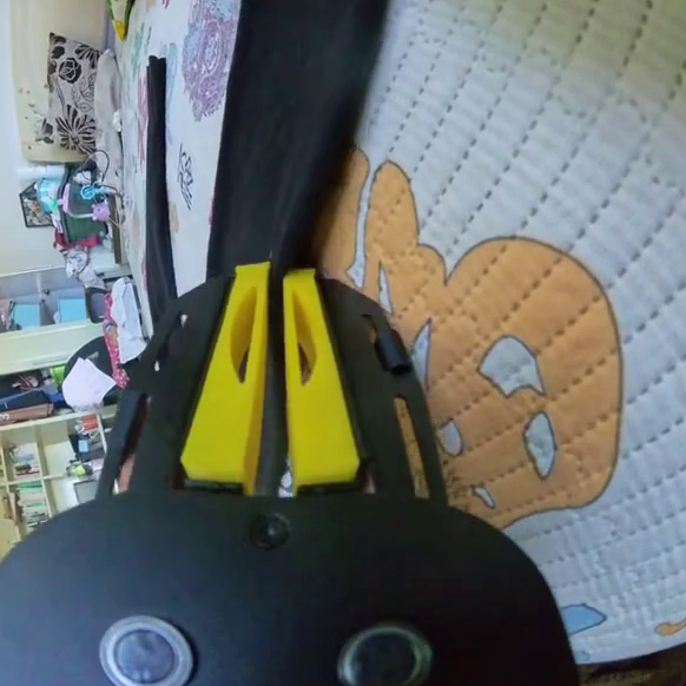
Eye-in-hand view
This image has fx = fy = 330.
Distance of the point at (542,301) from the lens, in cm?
8.9 cm.
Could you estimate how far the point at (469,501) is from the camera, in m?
0.128 m.
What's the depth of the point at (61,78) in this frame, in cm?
89.3 cm.
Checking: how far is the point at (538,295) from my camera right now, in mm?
90 mm.
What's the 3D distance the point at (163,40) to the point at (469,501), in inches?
24.2 in.
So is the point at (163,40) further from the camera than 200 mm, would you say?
Yes.
